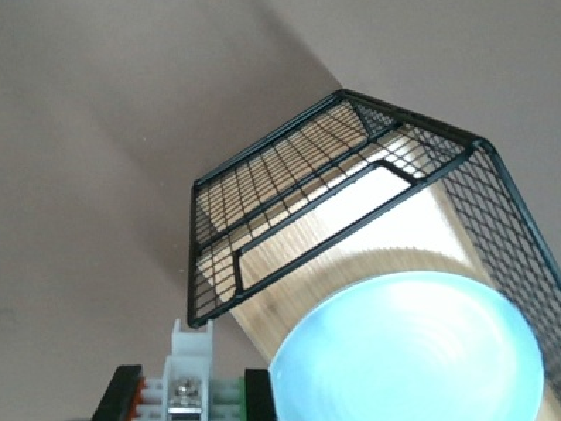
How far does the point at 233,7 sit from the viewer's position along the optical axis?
447mm

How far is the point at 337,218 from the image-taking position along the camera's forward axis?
13.27 inches

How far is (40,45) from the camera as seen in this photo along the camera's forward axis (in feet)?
1.425

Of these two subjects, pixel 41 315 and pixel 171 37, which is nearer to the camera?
pixel 171 37

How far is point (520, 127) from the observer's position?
0.507 m

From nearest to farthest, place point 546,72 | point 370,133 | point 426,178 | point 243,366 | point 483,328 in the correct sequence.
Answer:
point 426,178 < point 370,133 < point 483,328 < point 546,72 < point 243,366

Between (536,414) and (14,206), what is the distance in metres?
0.438

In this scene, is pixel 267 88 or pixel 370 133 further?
pixel 267 88

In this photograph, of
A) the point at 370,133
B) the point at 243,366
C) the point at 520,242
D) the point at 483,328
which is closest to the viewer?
the point at 520,242

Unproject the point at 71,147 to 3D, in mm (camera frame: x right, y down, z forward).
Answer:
(-182, -55, 461)

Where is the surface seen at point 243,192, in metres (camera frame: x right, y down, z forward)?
(-0.027, -0.013, 0.393)

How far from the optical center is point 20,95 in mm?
443

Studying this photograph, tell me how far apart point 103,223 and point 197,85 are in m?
0.150

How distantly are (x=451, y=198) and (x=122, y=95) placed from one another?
0.276 meters

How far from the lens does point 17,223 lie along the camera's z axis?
474 millimetres

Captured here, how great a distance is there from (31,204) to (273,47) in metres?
0.253

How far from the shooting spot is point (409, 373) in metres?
0.373

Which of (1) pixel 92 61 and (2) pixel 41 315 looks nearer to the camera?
(1) pixel 92 61

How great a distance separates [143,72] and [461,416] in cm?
35.6

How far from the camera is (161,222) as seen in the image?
0.491 metres

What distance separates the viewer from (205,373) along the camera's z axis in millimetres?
132

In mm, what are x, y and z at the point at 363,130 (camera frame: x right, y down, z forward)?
(53, -51, 360)

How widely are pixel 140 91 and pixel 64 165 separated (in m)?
0.095
